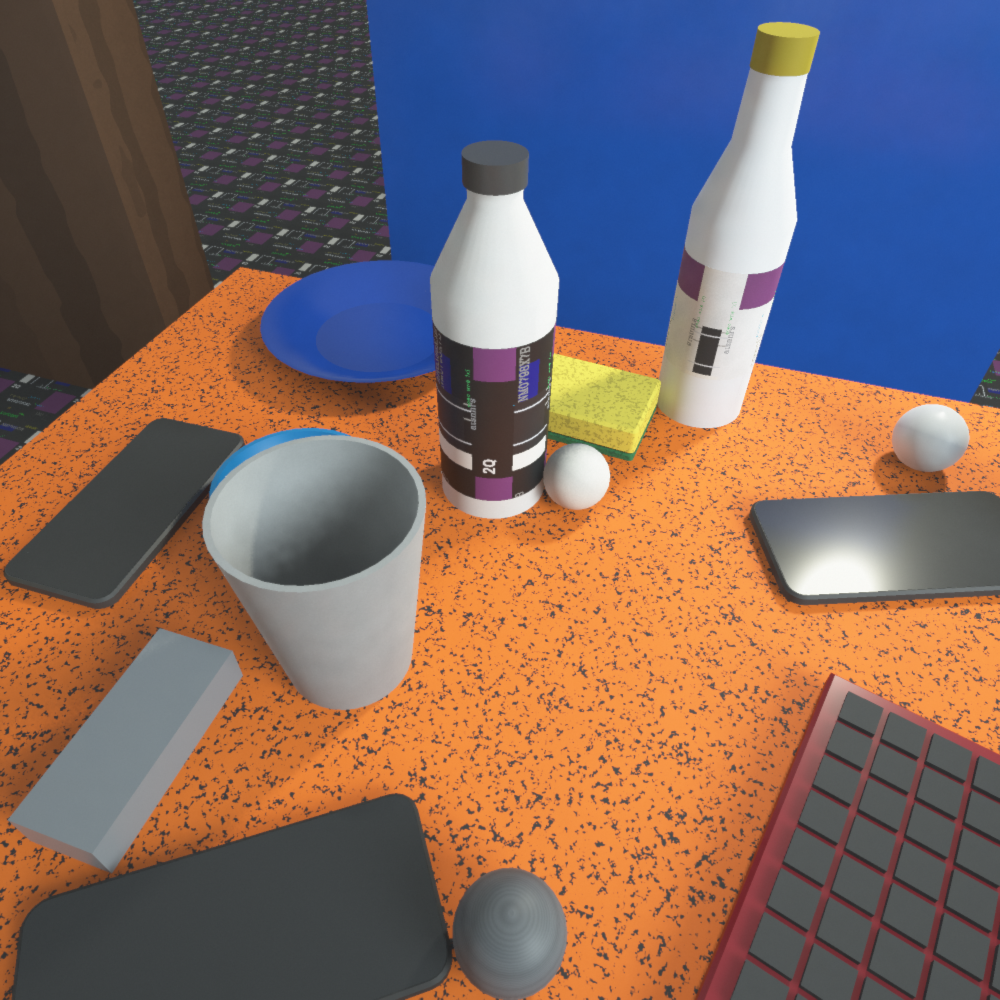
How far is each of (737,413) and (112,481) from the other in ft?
1.346

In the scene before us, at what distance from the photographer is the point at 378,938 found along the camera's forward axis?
284 millimetres

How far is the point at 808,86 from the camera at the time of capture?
712mm

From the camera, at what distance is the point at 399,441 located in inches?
19.75

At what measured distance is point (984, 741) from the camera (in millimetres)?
352

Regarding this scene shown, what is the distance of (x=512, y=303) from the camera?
0.353 m

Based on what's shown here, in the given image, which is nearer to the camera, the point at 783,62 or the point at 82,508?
the point at 783,62

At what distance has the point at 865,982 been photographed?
0.877 feet

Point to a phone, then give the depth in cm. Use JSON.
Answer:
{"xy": [882, 546], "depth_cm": 42.8}

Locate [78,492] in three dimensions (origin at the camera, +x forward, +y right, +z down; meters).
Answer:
(0.464, -0.261, -0.005)

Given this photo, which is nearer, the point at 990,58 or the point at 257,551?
the point at 257,551

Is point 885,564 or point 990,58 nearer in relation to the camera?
point 885,564

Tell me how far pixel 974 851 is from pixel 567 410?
30.9 centimetres

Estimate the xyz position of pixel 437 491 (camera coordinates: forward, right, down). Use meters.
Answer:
(0.468, -0.039, -0.005)

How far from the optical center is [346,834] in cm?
31.1

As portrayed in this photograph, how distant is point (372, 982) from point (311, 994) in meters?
0.022

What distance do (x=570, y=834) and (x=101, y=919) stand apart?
0.187m

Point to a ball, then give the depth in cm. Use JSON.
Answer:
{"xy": [576, 476], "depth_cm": 43.0}

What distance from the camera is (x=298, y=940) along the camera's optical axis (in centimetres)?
28.3
